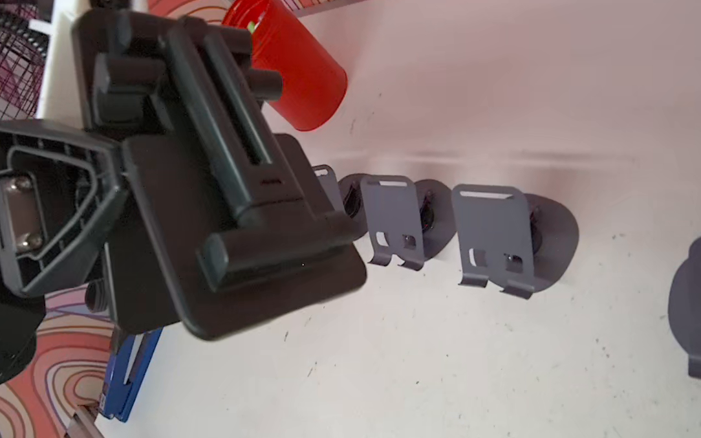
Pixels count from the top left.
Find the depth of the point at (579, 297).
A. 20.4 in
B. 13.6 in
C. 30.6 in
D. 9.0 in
B
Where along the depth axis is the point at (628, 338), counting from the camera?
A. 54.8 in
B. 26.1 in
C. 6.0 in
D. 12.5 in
D
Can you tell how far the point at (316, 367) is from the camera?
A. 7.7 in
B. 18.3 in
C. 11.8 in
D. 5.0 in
B
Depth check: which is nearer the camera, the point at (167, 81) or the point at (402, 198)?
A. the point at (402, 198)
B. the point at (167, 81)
B
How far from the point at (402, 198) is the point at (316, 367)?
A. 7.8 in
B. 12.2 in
A
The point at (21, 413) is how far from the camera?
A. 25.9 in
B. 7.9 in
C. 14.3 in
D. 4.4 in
A
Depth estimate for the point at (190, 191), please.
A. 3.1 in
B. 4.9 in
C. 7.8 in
B
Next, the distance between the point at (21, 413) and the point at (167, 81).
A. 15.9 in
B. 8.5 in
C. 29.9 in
C
